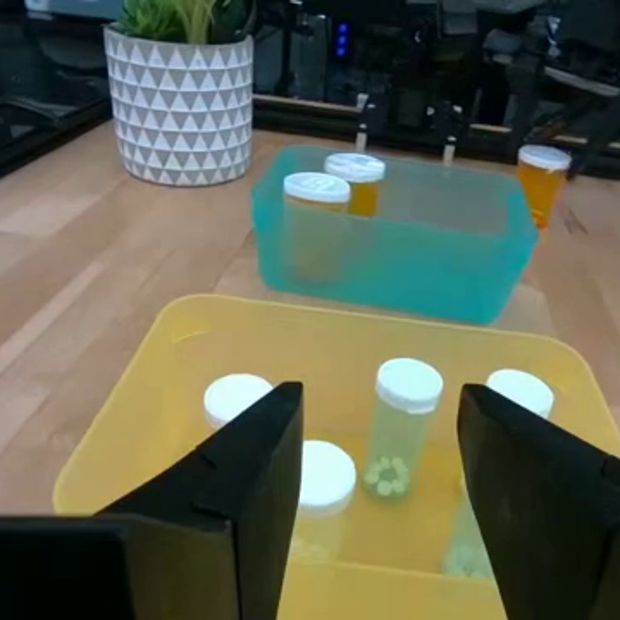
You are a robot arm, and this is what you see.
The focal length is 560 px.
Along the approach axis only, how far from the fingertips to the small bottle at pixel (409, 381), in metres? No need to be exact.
0.11
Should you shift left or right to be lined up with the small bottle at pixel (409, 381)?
right
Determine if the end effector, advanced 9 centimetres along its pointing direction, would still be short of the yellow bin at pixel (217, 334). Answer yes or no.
yes
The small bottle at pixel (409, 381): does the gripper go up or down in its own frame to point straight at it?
down
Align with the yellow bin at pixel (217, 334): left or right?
left
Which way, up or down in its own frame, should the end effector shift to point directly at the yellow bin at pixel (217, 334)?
down
